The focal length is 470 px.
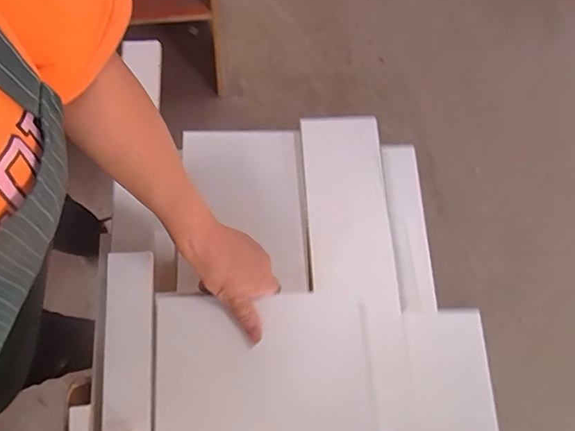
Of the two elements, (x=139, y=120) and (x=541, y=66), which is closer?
(x=139, y=120)

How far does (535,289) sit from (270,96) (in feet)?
2.880

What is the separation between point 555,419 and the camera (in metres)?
1.210

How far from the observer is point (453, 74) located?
1525 millimetres

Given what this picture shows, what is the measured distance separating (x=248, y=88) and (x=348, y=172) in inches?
35.49

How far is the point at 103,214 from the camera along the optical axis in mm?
1229

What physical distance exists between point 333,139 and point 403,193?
0.126 meters

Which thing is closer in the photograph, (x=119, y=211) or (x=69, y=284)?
(x=119, y=211)

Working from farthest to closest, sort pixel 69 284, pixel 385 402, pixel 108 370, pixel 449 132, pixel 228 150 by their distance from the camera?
pixel 449 132 → pixel 69 284 → pixel 228 150 → pixel 385 402 → pixel 108 370

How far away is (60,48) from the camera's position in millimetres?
309

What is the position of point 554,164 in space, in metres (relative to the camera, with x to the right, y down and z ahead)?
(0.696, -0.136, 1.334)

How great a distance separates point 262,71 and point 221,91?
0.574ft

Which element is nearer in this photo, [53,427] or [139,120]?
[139,120]

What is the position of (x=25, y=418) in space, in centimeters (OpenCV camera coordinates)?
(-62.7, 48.4, 106.3)

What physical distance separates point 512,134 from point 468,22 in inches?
17.12

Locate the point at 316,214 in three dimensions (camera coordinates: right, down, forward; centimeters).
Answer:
(3.3, -0.1, 59.7)

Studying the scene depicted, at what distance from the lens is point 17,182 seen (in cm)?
25.8

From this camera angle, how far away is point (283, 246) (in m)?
0.586

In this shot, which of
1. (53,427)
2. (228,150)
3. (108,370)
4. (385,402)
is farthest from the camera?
(53,427)

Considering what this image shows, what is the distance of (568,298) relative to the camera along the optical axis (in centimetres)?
124.9

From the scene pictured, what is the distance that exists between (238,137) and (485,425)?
448mm

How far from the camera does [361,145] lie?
0.610m

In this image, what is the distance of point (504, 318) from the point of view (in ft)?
4.142
